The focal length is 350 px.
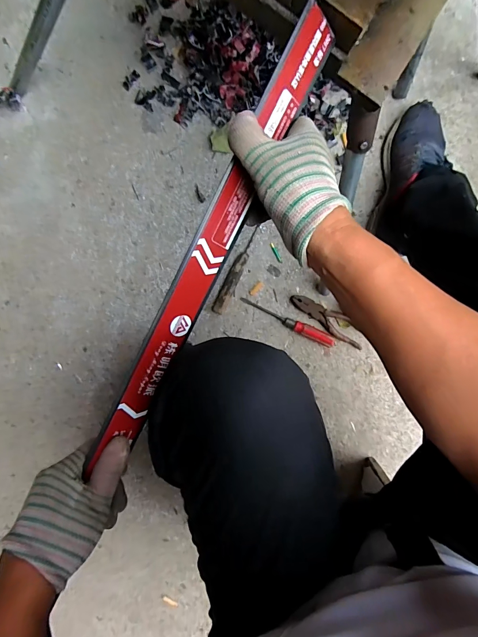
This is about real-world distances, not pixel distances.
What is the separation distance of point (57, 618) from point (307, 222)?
0.967 m

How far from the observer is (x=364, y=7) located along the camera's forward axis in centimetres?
28.7

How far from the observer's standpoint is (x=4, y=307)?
0.658 m

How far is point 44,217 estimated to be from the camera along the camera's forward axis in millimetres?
648

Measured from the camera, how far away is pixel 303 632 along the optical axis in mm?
231

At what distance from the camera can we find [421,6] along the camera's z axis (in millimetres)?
344

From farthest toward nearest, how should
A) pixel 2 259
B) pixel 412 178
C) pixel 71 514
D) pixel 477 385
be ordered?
pixel 2 259
pixel 412 178
pixel 71 514
pixel 477 385

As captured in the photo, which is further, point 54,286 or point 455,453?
point 54,286

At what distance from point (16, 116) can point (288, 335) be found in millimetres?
641

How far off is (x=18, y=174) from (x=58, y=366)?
1.202 feet

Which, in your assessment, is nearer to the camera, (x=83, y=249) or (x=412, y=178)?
(x=412, y=178)

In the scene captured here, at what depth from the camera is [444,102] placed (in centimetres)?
67.4

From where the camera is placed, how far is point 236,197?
1.040ft

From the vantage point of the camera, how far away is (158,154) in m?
0.651

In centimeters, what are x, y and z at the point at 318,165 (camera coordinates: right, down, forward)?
(6.4, -12.3, 27.9)

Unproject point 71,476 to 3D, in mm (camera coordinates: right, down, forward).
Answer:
(-156, 146, 322)

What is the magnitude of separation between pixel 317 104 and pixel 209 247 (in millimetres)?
494

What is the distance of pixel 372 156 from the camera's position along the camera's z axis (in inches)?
26.62

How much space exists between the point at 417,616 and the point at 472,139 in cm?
78.6

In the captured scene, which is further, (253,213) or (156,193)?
(156,193)

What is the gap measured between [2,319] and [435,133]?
0.880m

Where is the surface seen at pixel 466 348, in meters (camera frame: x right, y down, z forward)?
(0.159, 0.021, 0.242)

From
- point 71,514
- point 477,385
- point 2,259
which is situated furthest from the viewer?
point 2,259
